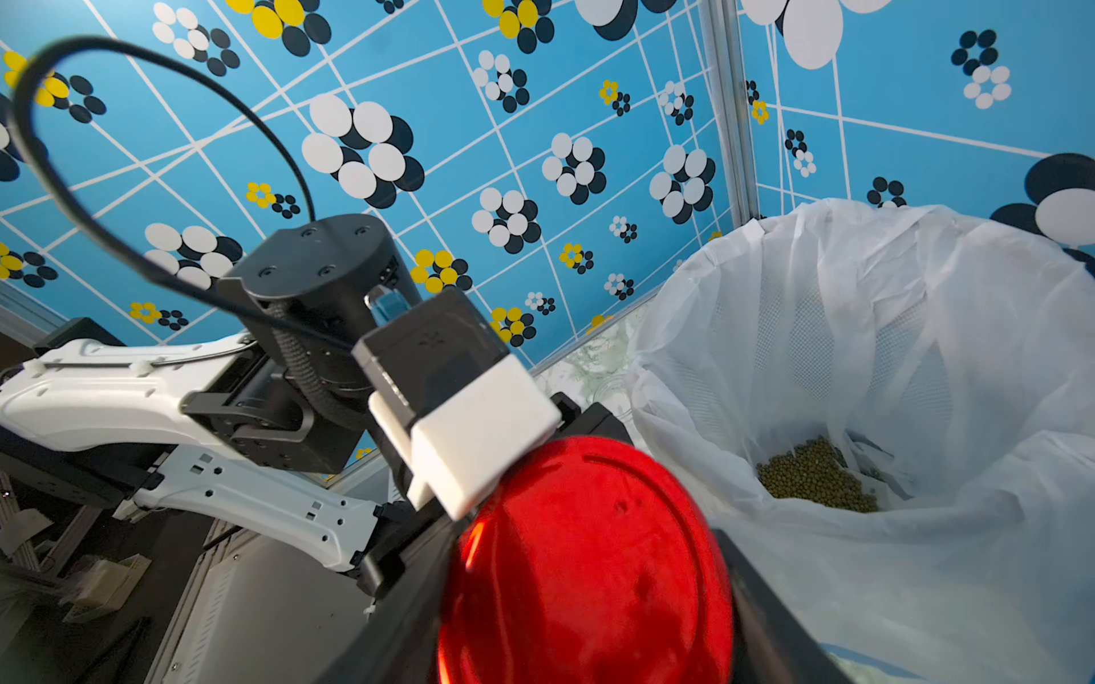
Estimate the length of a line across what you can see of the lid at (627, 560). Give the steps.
Actual size ~ 5.0 cm
Endpoints: (453, 560), (723, 560)
Apparent size = 723 - 453 = 270 px
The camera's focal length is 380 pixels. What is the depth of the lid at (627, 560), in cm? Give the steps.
Depth = focal length * actual size / apparent size = 380 * 5.0 / 270 = 7.0 cm
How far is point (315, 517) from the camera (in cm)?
40.5
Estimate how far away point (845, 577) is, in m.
0.19
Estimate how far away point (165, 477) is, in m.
0.33
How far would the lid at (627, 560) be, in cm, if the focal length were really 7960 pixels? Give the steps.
Depth = focal length * actual size / apparent size = 7960 * 5.0 / 270 = 147.4 cm
